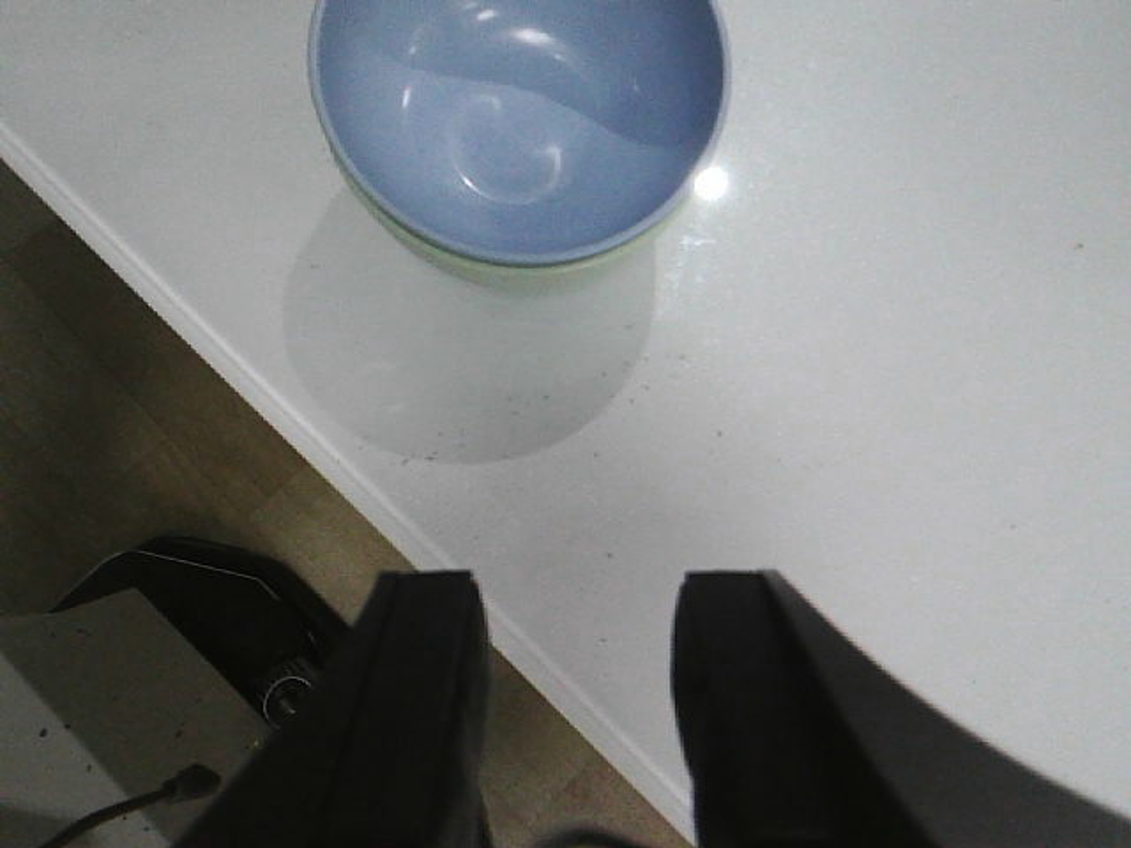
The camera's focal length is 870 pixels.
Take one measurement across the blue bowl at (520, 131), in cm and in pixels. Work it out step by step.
True size ~ 12.5 cm
Edge pixels: (326, 132), (714, 132)
Apparent size = 714 - 326 = 388 px
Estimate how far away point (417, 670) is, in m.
0.087
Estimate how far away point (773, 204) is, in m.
0.354
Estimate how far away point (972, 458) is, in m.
0.326
